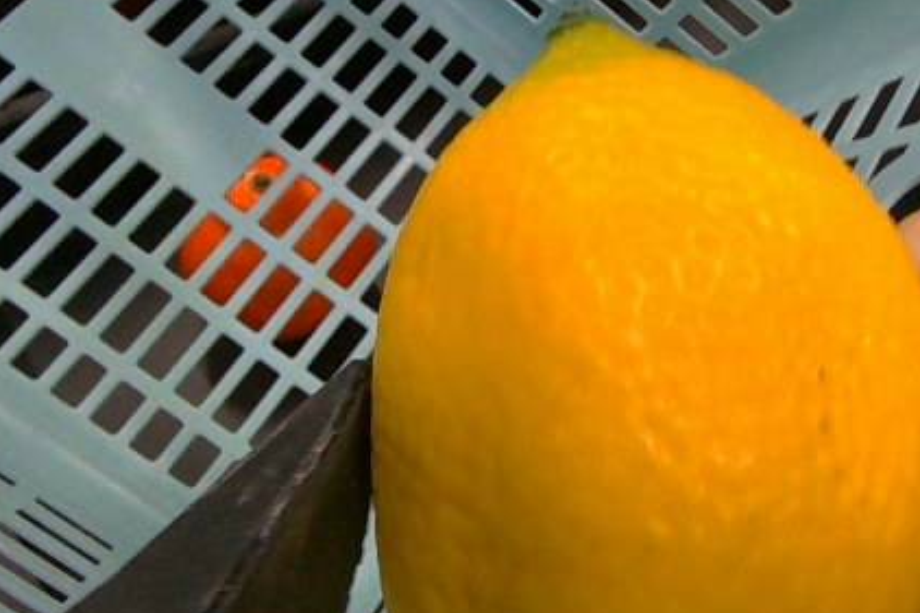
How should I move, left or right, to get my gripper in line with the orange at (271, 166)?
Left.
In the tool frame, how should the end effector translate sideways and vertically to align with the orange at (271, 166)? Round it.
Left 11 centimeters, down 7 centimeters.
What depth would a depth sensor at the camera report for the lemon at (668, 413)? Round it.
~7 centimeters.
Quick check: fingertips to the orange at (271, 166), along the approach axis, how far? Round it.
~19 centimeters.
